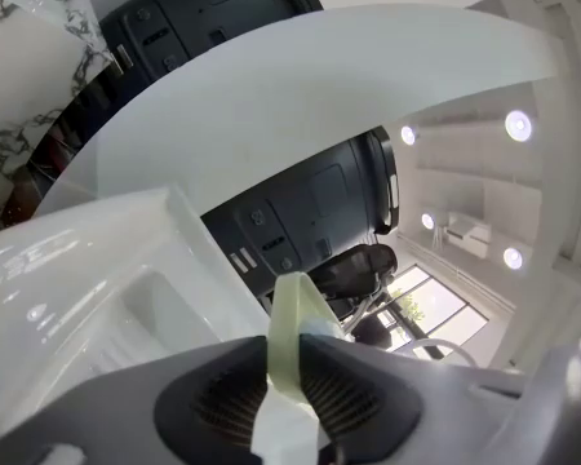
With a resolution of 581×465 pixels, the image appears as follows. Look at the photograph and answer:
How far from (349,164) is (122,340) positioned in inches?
26.13

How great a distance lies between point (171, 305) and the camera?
0.583ft

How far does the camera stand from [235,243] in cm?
61.6

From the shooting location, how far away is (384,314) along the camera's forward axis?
5672 mm

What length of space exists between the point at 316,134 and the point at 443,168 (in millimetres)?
7184

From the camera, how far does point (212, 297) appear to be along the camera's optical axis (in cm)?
23.4

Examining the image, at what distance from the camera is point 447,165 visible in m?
5.076

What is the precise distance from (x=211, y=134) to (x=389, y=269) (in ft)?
4.125

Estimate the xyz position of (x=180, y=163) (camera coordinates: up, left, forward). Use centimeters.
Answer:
(10.0, 15.4, 24.4)

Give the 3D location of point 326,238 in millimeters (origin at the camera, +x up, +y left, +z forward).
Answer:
(-21, -133, 723)

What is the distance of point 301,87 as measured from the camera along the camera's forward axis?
24.2 centimetres

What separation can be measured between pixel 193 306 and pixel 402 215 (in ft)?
24.474

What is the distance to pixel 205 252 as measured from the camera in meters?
0.257

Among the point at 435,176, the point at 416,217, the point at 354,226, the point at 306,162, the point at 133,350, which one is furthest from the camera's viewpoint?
the point at 416,217

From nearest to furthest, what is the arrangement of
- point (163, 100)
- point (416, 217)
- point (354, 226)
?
point (163, 100) < point (354, 226) < point (416, 217)

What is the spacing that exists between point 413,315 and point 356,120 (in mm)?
6889

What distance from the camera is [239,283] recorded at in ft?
0.956

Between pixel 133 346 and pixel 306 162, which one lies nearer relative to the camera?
pixel 133 346

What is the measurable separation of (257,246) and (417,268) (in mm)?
8100

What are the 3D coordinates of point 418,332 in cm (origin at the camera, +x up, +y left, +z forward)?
(-280.0, -372.1, 465.5)

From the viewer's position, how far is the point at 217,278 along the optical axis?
26.0cm

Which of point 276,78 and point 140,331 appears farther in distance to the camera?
point 276,78

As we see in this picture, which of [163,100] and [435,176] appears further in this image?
[435,176]
